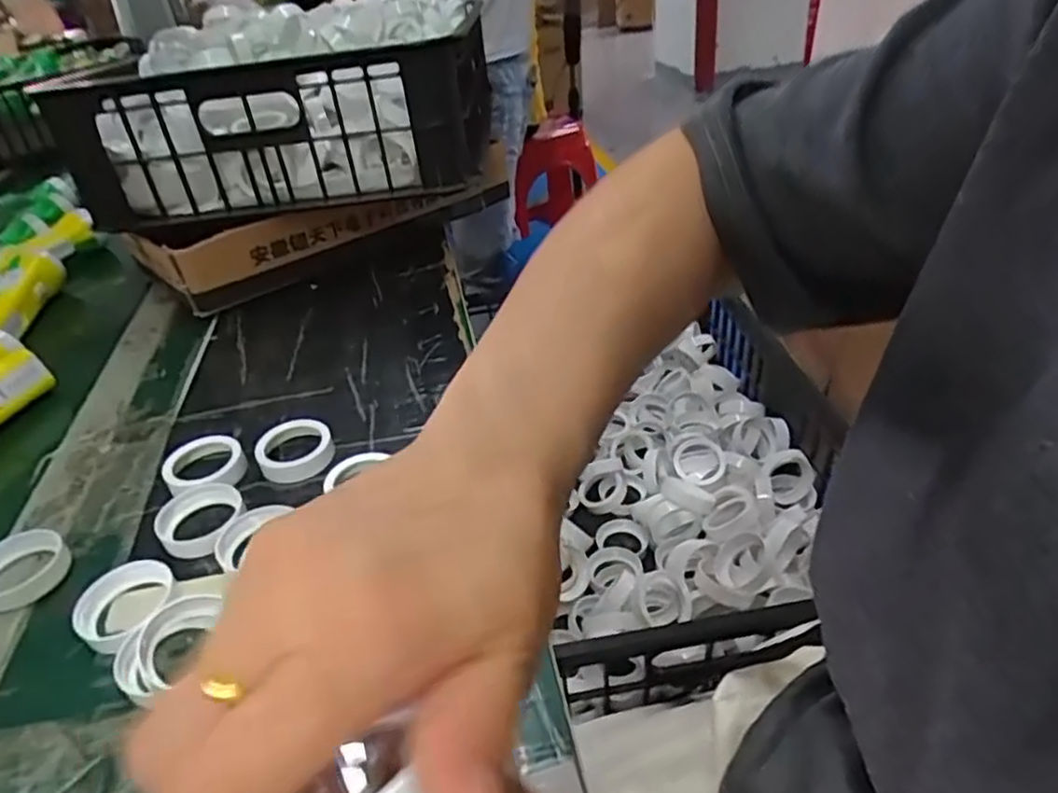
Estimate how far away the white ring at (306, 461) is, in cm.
50.5
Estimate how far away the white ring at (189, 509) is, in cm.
45.5
